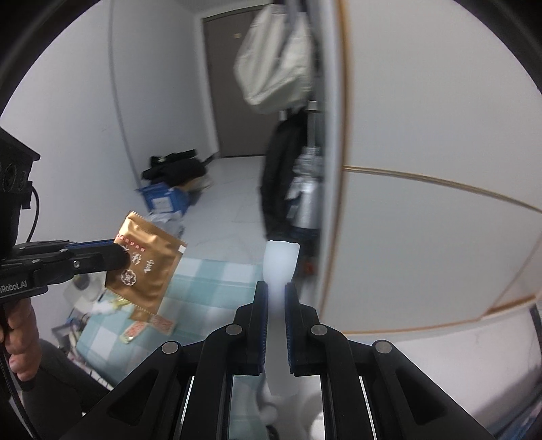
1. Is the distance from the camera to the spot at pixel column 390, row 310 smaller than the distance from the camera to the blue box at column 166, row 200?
yes
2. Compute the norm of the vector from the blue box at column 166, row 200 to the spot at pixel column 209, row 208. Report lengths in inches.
They're about 12.9 inches apart.
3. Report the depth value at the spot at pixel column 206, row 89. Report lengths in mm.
Approximately 1832 millimetres.
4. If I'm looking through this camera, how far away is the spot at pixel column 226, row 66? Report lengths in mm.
It's 1675 millimetres away.
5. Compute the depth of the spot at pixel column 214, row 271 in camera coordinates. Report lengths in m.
About 0.471 metres.
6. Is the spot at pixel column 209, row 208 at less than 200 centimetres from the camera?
yes
